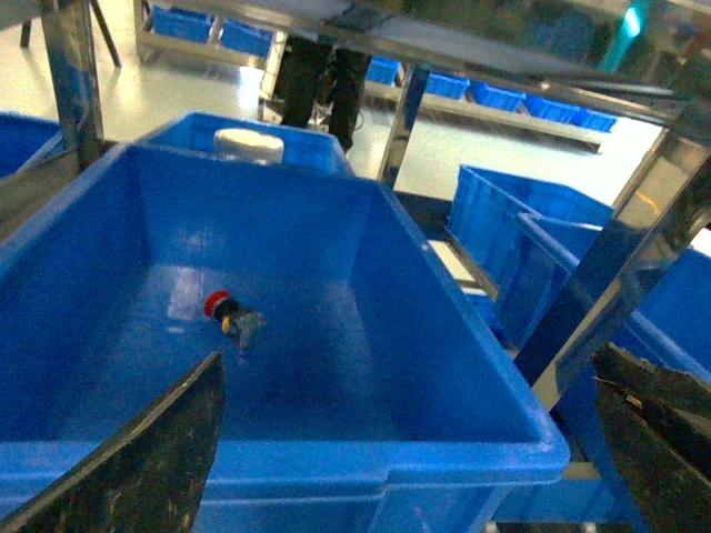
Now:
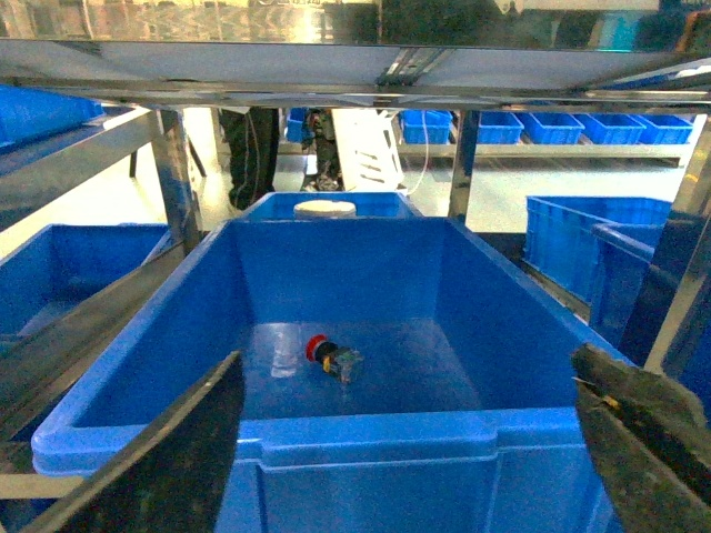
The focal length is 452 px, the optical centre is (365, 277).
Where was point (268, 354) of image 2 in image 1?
[161, 303]
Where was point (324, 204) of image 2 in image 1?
[250, 136]
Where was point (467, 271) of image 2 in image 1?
[388, 246]
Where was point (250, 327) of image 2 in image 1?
[145, 268]
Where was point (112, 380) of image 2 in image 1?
out of view
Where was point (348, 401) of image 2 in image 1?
[243, 368]
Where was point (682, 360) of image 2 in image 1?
[573, 375]
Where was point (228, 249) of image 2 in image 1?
[125, 178]
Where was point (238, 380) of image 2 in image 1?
on the gripper
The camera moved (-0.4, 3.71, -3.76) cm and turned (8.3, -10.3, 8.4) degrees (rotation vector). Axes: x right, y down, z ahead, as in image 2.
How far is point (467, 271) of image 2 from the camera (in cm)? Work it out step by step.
Same point in image 1: (388, 246)
Lens distortion: small
Corrected for the turn = (388, 246) rotated by (-8.3, 10.3, -8.4) degrees = (471, 302)
Parallax in y = 302 - 271 = 31 px
Pixels from centre = 302 - 277 = 25 px
Depth = (focal length · move down - pixels from centre · move ahead) / parallax = (452 · 3.71 - 25 · (-3.76)) / 31 = (1676.92 - (-94)) / 31 = 1770.92 / 31 = 57.1 cm
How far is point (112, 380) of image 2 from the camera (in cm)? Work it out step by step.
Same point in image 1: out of view, so can't triangulate
Depth by eye ≈ 27.8 cm
